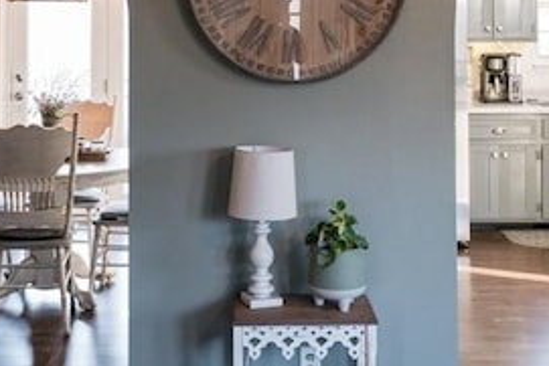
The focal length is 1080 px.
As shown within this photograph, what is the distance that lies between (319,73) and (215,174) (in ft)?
1.62

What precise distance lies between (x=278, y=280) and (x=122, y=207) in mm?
2418

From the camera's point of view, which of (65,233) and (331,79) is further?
(65,233)

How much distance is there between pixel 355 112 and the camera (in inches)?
146

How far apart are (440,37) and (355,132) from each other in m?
0.44

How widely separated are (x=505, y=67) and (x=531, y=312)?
3.14 m

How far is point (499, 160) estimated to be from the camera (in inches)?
313

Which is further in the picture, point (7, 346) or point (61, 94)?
point (61, 94)

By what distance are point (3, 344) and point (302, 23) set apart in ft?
7.68

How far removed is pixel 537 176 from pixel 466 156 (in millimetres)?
607

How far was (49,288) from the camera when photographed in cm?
573

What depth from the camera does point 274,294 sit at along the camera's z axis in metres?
3.62

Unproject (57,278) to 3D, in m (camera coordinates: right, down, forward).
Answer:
(-1.16, 0.51, 5.83)

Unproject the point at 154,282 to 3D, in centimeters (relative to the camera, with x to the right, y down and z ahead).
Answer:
(-41, 34, 373)

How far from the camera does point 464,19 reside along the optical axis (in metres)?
7.88

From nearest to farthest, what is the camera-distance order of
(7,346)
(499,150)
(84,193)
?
(7,346) < (84,193) < (499,150)

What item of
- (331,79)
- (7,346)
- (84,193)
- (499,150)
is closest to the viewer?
(331,79)

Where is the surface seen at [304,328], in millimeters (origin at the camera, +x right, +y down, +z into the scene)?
(97, 460, 3441)

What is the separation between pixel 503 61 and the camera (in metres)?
8.26

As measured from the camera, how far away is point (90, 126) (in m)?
6.66

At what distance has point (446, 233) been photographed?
3.72m

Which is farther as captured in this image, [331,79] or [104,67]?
[104,67]

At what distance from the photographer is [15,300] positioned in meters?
5.95
